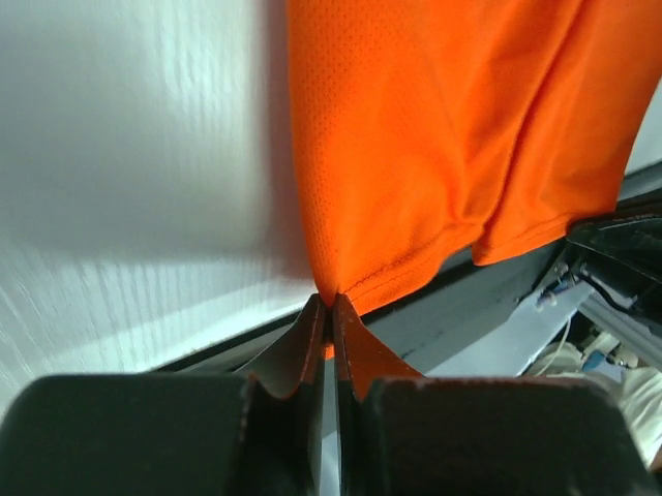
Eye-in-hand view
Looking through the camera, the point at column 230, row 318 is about 6.1 inches away.
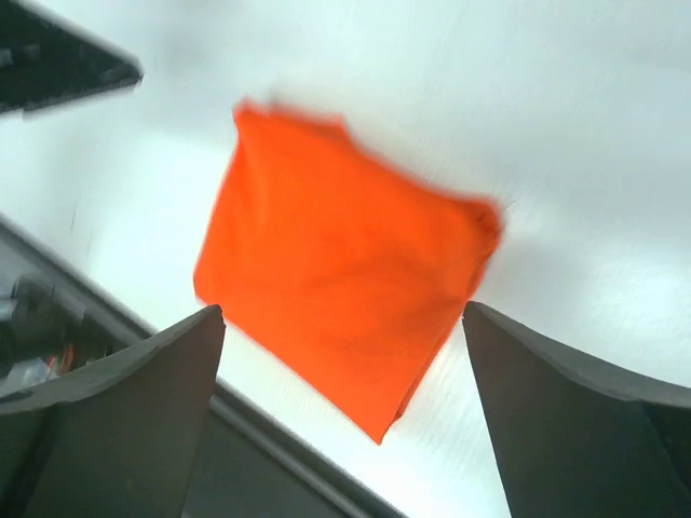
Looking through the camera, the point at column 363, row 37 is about 14.3 inches away.
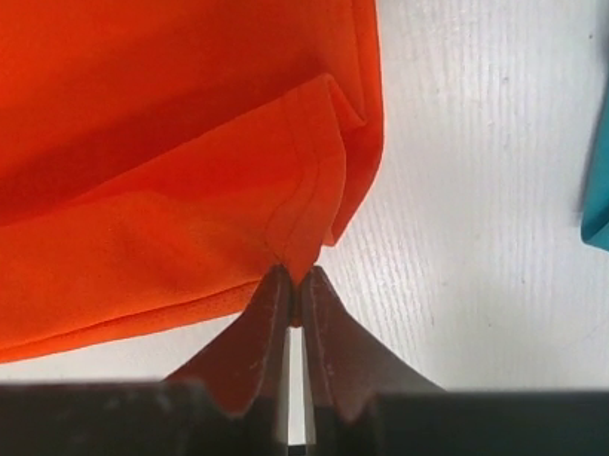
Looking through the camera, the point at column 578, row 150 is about 9.0 inches away.
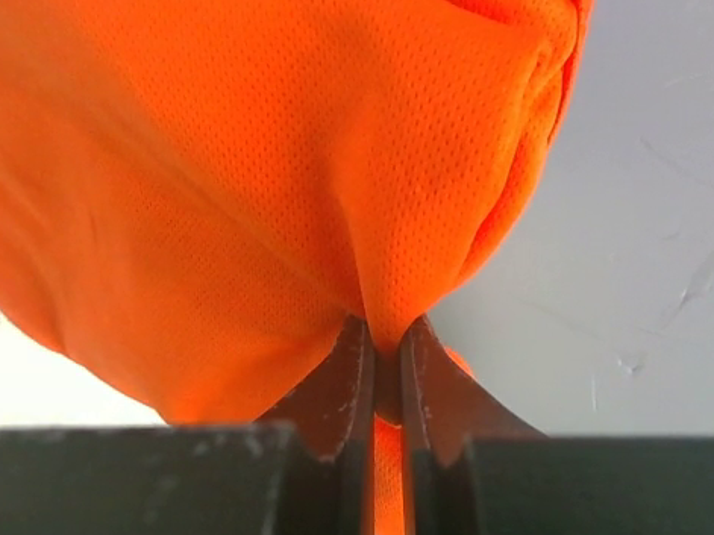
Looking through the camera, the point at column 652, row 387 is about 15.8 inches away.
